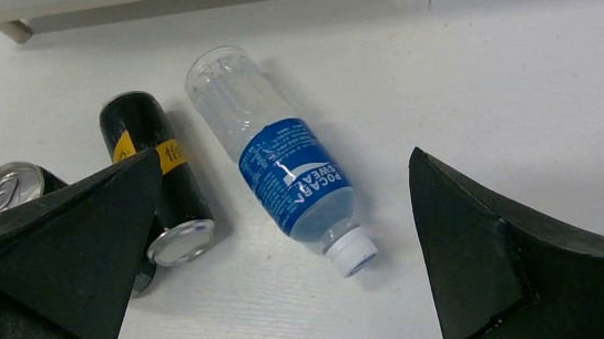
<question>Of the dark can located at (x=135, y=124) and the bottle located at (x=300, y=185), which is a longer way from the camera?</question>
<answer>dark can</answer>
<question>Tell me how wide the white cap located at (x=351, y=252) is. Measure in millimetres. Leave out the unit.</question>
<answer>29</answer>
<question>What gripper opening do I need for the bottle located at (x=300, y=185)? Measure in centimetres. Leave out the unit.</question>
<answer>6.0</answer>
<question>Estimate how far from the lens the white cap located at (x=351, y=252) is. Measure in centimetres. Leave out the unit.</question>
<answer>28.7</answer>
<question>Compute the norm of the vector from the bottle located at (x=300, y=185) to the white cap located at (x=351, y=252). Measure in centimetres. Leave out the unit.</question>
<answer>5.5</answer>
